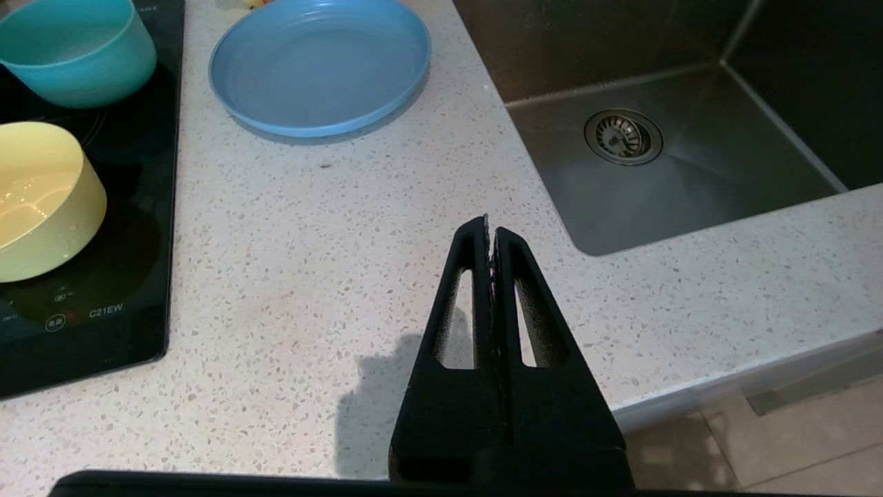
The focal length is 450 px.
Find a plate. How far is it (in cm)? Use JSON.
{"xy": [319, 65], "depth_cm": 43.4}
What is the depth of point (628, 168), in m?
0.665
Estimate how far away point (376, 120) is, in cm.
38.2
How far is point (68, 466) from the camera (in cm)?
25.9
